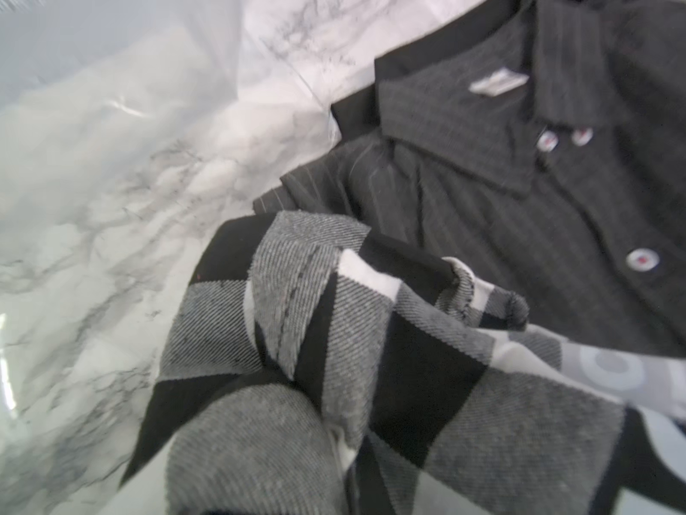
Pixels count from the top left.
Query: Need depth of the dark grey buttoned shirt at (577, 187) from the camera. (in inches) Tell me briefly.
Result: The dark grey buttoned shirt at (577, 187) is at a depth of 6.6 in.
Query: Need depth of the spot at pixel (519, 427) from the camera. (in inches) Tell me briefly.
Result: The spot at pixel (519, 427) is at a depth of 2.5 in.
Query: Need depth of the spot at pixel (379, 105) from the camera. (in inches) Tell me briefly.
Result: The spot at pixel (379, 105) is at a depth of 7.8 in.
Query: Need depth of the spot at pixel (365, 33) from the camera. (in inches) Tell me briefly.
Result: The spot at pixel (365, 33) is at a depth of 10.6 in.
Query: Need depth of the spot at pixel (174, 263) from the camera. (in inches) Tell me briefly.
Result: The spot at pixel (174, 263) is at a depth of 7.8 in.
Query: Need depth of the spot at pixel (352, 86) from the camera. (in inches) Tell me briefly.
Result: The spot at pixel (352, 86) is at a depth of 9.8 in.
